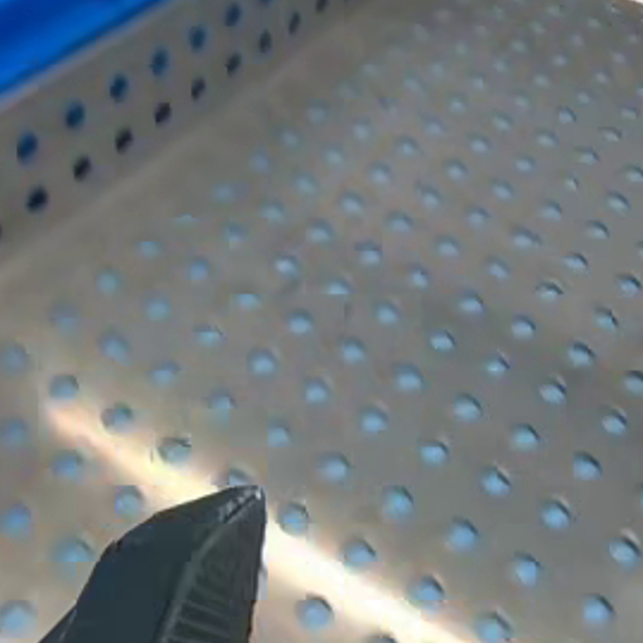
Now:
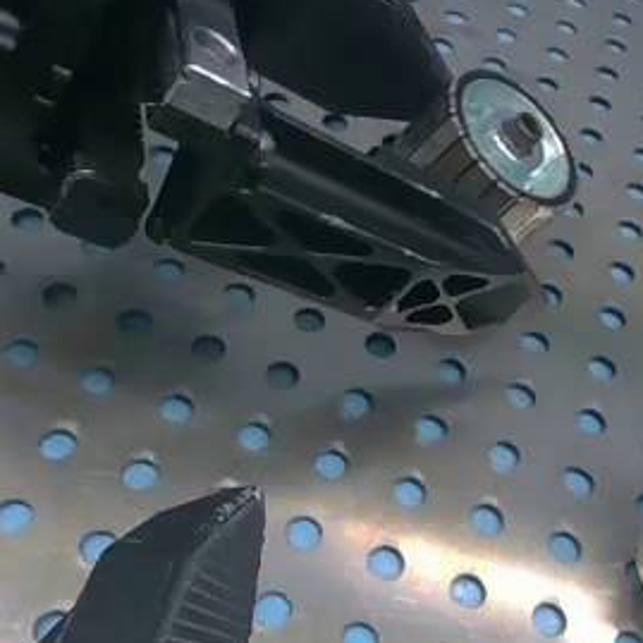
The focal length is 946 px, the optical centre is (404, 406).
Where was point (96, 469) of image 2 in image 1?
out of view
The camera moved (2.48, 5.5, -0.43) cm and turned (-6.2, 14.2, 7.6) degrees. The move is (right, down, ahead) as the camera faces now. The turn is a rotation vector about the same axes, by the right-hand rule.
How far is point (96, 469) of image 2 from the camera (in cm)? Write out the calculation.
Same point in image 1: out of view, so can't triangulate
Estimated depth ≈ 17.2 cm
